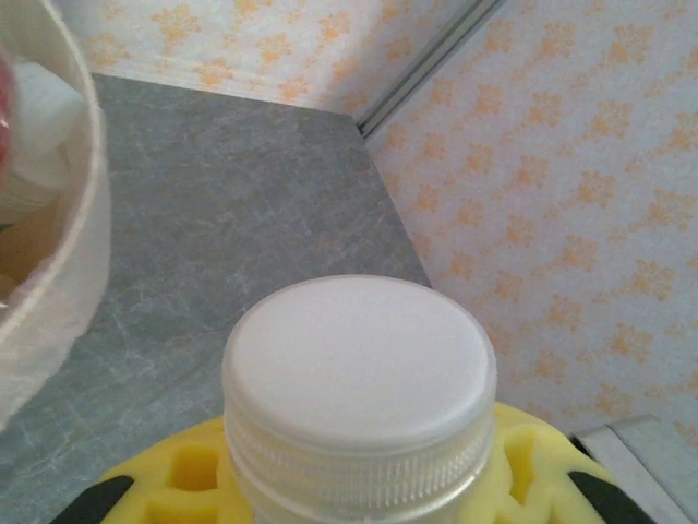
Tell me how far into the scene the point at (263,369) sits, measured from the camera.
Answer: 6.3 cm.
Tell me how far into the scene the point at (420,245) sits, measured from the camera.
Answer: 82.8 cm.
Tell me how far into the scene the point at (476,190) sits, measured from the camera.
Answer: 73.3 cm.
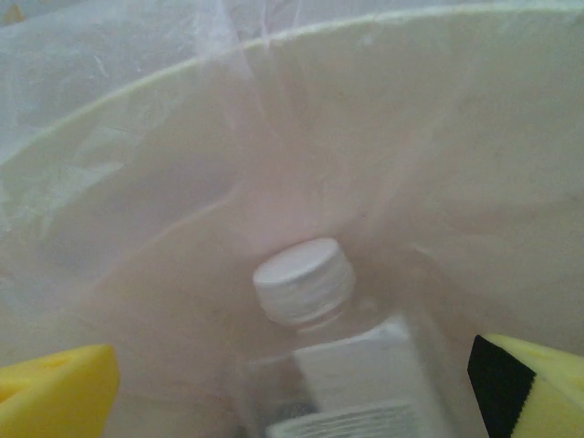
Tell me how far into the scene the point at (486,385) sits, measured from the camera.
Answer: 8.5 cm.
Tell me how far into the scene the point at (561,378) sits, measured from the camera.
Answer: 6.6 cm.
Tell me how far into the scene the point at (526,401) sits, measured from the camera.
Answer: 7.1 cm.
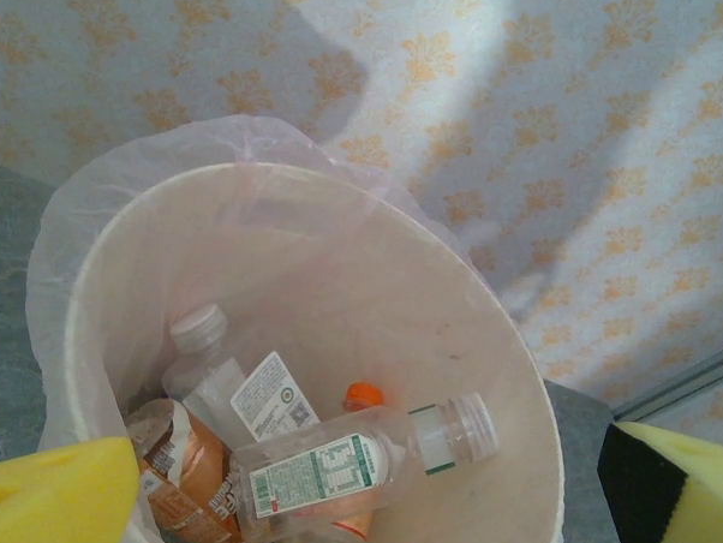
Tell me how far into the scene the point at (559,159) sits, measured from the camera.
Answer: 53.8 cm.
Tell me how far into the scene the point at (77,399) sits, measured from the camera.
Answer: 15.1 cm.
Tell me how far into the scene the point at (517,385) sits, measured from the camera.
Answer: 30.1 cm.
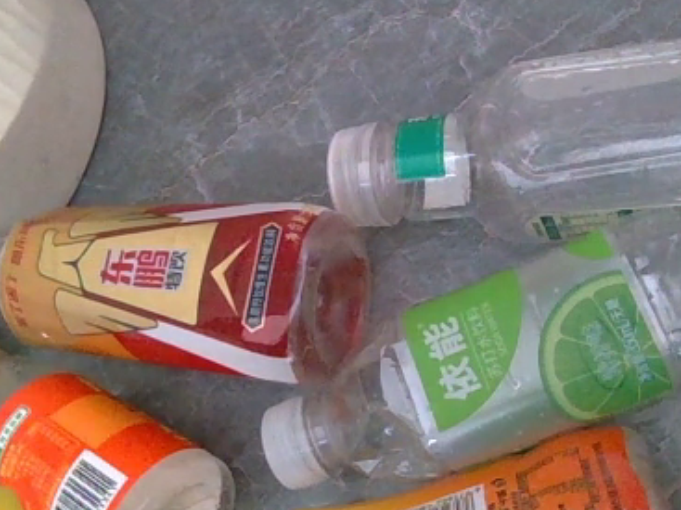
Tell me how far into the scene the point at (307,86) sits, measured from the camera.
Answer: 34.6 cm.
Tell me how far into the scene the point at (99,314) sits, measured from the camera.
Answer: 27.8 cm.
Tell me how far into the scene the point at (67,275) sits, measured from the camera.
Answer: 28.5 cm.
